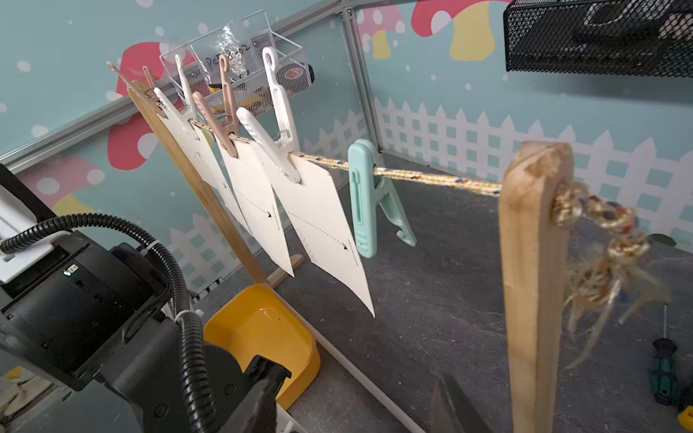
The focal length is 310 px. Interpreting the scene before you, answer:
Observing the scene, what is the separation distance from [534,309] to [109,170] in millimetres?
784

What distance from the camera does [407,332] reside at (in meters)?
0.559

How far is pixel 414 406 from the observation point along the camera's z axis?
46.9 cm

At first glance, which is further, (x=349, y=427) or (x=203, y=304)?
(x=203, y=304)

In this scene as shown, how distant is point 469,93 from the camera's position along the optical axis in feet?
2.415

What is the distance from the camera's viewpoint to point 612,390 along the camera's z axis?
16.32 inches

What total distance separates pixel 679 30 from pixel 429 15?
473mm

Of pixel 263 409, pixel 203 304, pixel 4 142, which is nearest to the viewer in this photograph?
pixel 263 409

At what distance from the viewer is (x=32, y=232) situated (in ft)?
0.713

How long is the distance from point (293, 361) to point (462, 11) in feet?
2.407

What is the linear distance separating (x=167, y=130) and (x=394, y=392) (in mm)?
523

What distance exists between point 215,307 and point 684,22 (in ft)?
2.904

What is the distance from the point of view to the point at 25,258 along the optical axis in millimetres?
204

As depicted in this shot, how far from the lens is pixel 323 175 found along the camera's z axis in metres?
0.196

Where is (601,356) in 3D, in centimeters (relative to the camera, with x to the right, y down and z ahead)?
(37.9, 19.5, 44.8)

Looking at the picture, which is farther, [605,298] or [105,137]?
[105,137]

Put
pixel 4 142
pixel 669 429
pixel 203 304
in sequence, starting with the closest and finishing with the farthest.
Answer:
pixel 669 429 < pixel 4 142 < pixel 203 304

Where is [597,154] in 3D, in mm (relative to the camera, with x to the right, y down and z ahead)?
(487, -110, 598)

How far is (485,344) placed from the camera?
506 mm

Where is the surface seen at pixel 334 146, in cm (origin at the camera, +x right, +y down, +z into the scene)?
(-3.7, -20.8, 100.0)

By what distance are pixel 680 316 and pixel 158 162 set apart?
987 millimetres

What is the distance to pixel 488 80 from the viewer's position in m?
0.685

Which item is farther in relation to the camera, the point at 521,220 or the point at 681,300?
the point at 681,300
